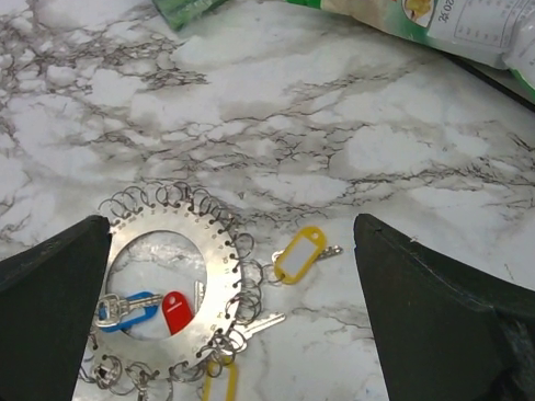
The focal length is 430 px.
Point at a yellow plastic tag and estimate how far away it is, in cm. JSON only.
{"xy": [300, 254], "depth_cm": 32.6}
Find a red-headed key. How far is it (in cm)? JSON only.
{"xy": [179, 314], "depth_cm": 32.9}
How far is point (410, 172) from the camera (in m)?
0.334
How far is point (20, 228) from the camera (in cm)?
39.1
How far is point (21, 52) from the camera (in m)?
0.475
